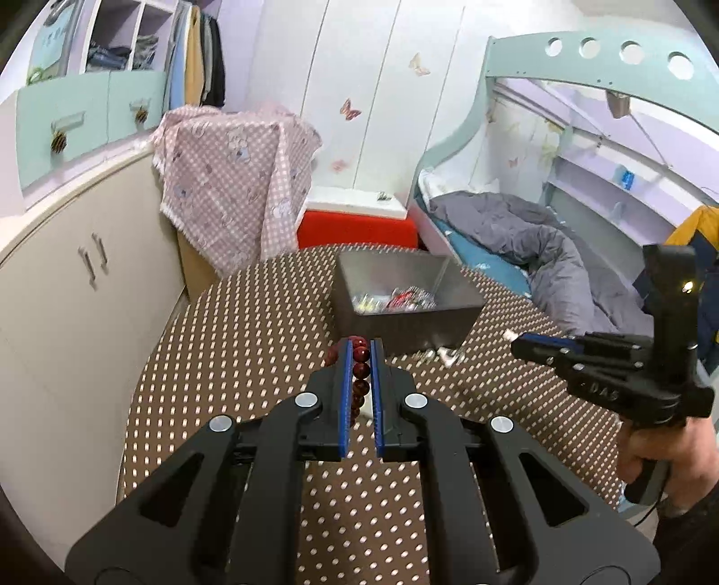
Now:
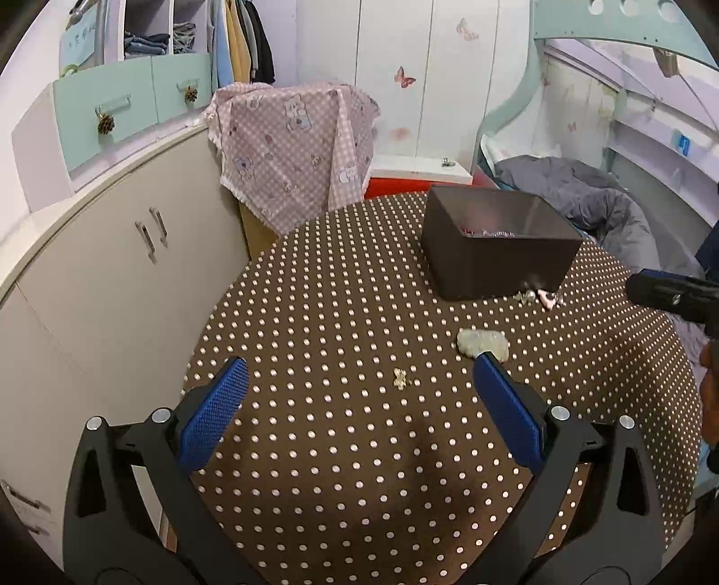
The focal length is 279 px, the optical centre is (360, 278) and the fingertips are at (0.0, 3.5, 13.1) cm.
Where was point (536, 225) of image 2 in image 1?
[442, 288]
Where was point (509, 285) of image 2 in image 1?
[409, 346]
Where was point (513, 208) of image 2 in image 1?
[425, 267]
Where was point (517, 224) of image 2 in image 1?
[428, 281]
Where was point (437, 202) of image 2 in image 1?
[341, 272]
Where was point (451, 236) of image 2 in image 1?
[349, 308]
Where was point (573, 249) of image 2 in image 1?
[474, 312]
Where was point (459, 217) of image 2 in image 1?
[362, 284]
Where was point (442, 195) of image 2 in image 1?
[347, 263]
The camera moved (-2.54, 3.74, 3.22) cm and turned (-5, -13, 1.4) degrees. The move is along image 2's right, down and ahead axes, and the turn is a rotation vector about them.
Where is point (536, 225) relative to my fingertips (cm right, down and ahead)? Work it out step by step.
In image 1: (442, 288)
Lens distortion: too large to triangulate
Depth by eye ≈ 26.9 cm
Right of the camera ≈ 20.2 cm
Down from the camera ≈ -6.0 cm
Offset = (right, down, depth) − fingertips = (20.2, -6.0, 26.9) − (0.0, 3.5, 13.1) = (20.2, -9.5, 13.8) cm
Between the fingers? no
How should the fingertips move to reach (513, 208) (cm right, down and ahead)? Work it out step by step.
In image 1: (425, 267)
Lens distortion: too large to triangulate
Depth by eye ≈ 27.2 cm
Right of the camera ≈ 17.2 cm
Down from the camera ≈ -7.9 cm
Offset = (right, down, depth) − fingertips = (17.2, -7.9, 27.2) − (0.0, 3.5, 13.1) = (17.2, -11.4, 14.1) cm
Between the fingers? no
